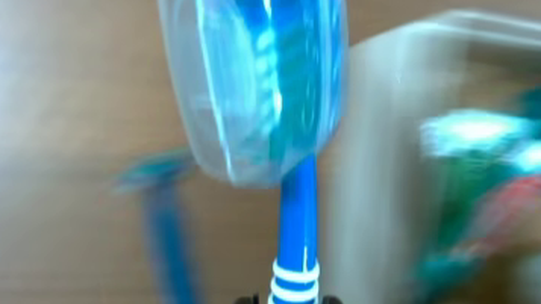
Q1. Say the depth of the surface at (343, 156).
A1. Approximately 12.0 in.

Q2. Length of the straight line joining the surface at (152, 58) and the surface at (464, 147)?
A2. Estimated: 7.6 in.

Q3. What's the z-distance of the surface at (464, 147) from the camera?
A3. Close to 11.7 in.

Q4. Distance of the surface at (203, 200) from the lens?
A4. Roughly 11.6 in.

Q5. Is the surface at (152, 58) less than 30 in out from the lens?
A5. Yes.

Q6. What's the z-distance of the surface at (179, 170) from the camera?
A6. Roughly 11.4 in from the viewpoint.

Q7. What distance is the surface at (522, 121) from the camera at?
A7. I'd say 11.9 in.

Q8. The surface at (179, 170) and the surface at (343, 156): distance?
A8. They're about 3.9 in apart.

